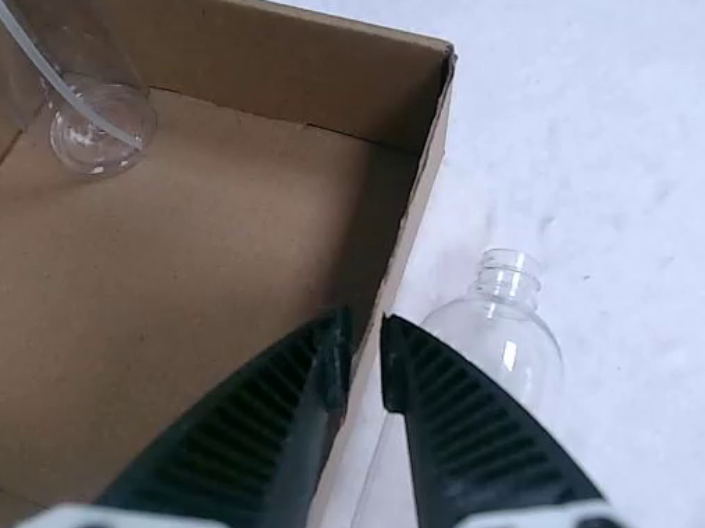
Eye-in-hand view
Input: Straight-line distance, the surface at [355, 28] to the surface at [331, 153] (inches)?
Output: about 2.3 inches
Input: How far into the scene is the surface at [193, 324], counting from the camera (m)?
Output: about 0.207 metres
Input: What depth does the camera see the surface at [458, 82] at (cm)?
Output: about 26.7 centimetres
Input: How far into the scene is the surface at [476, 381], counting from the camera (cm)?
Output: about 11.2 centimetres
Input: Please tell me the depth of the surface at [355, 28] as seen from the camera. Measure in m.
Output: about 0.192 metres
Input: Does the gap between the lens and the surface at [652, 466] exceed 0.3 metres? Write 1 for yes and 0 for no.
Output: 0
